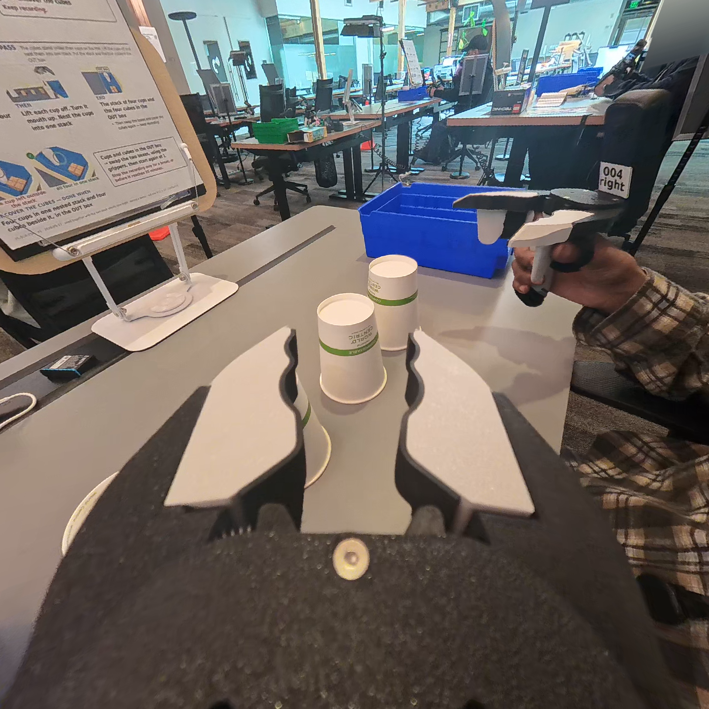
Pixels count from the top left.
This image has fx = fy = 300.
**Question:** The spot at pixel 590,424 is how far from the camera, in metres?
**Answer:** 1.1

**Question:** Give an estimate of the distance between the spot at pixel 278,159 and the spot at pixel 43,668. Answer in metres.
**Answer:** 2.9

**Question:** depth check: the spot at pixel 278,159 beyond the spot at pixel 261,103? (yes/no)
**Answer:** No

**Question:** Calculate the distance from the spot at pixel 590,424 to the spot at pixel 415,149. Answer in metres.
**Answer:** 4.6

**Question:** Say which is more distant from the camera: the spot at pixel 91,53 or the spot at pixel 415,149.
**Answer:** spot at pixel 415,149

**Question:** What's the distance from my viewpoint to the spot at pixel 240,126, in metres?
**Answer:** 4.0

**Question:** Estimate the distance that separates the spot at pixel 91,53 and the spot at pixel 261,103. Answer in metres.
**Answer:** 4.5

